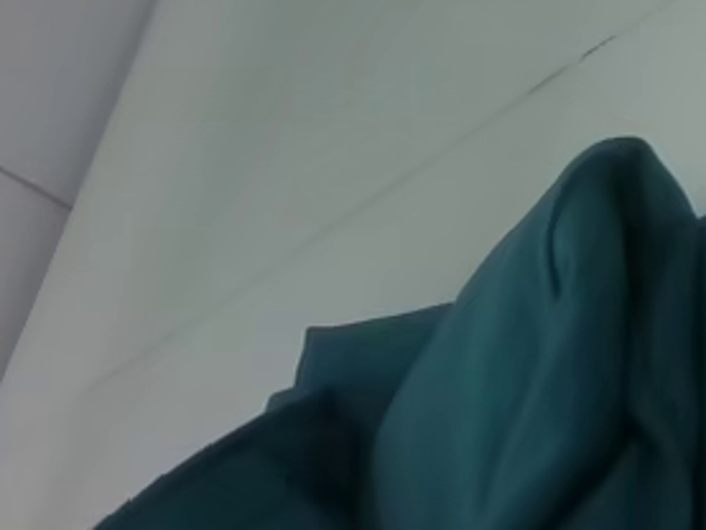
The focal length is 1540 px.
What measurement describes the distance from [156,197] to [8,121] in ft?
0.755

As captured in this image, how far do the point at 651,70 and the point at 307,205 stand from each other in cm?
24.3

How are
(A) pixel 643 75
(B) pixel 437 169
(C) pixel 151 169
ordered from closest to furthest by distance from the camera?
(A) pixel 643 75 < (B) pixel 437 169 < (C) pixel 151 169

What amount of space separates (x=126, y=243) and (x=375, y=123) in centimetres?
30.1

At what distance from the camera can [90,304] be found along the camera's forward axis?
36.57 inches

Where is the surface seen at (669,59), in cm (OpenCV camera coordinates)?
(9.8, -6.4, 47.0)

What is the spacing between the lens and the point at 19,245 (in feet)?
3.540

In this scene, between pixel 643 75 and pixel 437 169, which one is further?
pixel 437 169

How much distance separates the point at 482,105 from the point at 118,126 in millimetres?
563

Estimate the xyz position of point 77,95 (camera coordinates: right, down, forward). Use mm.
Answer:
(-199, -123, 1136)

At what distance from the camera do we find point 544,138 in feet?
1.703

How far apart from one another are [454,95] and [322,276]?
9.3cm

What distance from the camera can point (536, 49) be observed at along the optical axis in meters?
0.559

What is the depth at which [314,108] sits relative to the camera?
75.0 cm

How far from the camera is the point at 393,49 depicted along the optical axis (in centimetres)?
69.3

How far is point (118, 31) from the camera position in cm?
116.9

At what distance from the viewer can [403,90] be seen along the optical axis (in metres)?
0.657

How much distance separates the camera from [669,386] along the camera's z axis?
1.064 feet

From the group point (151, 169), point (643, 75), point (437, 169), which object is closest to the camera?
point (643, 75)

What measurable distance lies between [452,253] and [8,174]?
621mm

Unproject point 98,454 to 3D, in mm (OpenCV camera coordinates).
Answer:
(-124, 92, 774)

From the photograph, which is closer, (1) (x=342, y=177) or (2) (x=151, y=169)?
(1) (x=342, y=177)
